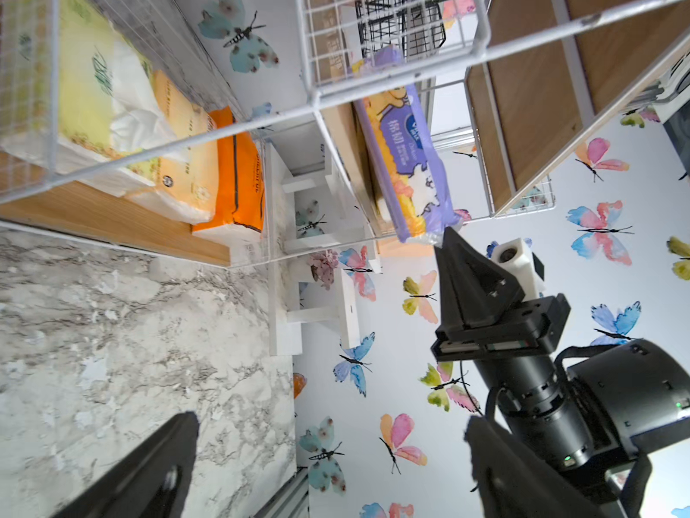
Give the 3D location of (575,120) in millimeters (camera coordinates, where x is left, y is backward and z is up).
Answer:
(-164, -217, 92)

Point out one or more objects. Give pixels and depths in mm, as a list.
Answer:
- bright orange pack [239, 178]: 380 mm
- pale yellow-green pack [92, 90]: 204 mm
- peach-orange pack [195, 177]: 320 mm

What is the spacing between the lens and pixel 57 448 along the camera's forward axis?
0.678 feet

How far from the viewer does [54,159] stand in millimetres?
159

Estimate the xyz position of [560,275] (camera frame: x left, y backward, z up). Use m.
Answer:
(-0.489, -0.686, -0.036)

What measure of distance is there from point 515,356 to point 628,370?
0.316ft

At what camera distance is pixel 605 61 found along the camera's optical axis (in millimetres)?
186

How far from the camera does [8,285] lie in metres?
0.192

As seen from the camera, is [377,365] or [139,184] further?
[377,365]

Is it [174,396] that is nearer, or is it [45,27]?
[45,27]

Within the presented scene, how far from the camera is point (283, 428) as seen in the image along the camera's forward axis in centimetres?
59.4

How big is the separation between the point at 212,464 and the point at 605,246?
34.29 inches

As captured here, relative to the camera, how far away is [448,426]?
2.134 ft

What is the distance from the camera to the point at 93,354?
0.792ft

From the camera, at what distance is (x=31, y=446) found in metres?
0.191

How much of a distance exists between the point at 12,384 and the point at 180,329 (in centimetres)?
16.2

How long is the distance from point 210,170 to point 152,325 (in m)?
0.178
